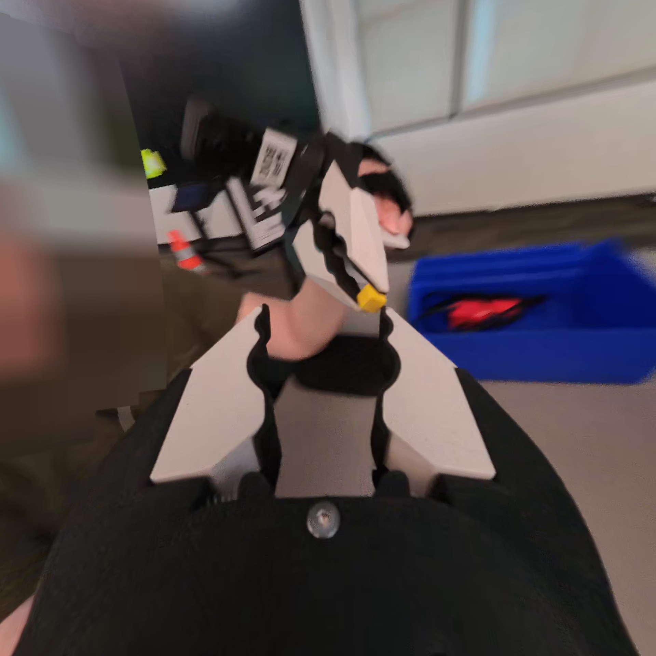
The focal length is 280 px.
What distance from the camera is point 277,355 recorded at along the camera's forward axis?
49.2 cm

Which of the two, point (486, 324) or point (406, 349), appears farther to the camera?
point (486, 324)

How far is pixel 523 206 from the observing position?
95.76 inches

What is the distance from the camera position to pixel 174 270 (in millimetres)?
428

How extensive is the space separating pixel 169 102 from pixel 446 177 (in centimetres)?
213.5

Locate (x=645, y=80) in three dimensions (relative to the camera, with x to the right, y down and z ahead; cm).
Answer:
(204.9, -160.1, 177.8)

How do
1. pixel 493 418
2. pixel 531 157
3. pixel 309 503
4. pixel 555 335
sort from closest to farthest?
pixel 309 503 → pixel 493 418 → pixel 555 335 → pixel 531 157

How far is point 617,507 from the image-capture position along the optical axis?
26.9cm

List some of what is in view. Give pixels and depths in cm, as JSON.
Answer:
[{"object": "blue bin", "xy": [532, 316], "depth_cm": 47.6}]

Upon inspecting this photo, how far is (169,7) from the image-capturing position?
3.570 feet

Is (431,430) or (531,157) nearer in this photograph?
(431,430)

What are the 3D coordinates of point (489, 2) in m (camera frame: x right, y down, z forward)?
(1.051, -2.121, 1.792)

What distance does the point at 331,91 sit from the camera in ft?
7.172

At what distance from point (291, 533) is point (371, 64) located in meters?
2.985

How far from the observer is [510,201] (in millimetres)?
2404

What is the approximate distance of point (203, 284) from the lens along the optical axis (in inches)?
17.72

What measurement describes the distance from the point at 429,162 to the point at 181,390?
2.886m

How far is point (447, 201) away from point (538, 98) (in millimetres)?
854
